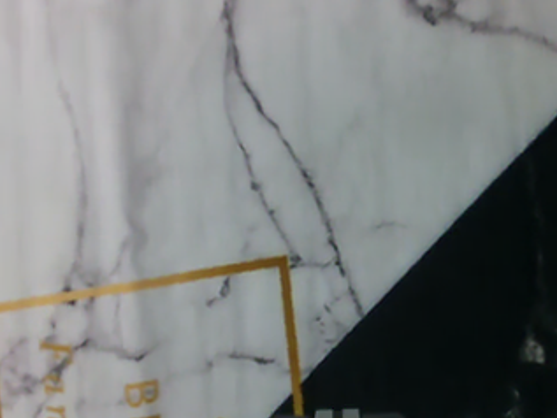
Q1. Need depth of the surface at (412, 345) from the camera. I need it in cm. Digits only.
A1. 41.6

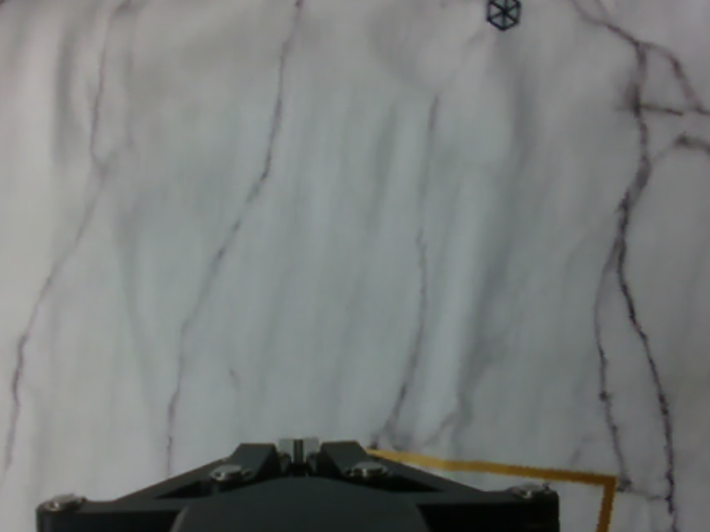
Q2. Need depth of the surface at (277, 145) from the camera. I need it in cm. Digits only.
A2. 37.2

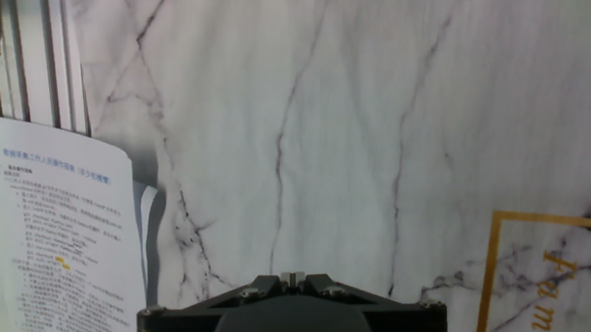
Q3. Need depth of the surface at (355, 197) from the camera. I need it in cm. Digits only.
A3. 30.2

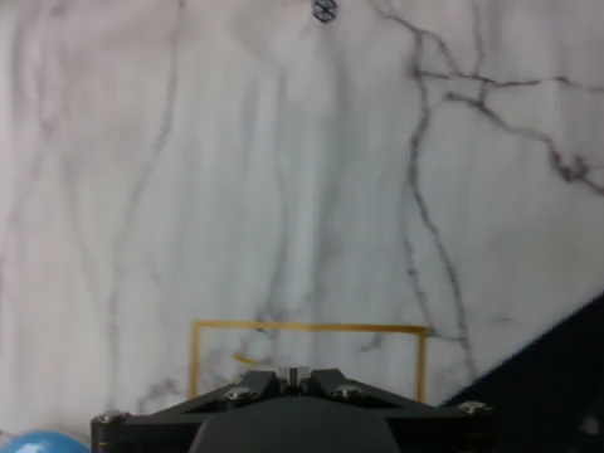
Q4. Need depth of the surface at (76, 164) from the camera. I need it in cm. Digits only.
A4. 41.4

